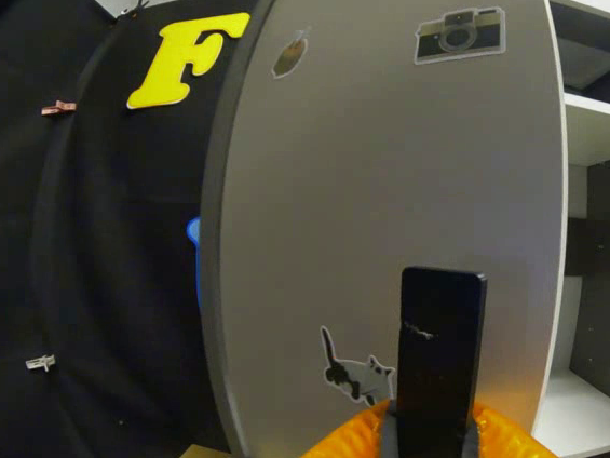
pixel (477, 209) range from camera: 0.119 meters
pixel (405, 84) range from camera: 0.137 meters
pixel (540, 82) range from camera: 0.106 meters
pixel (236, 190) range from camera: 0.169 meters
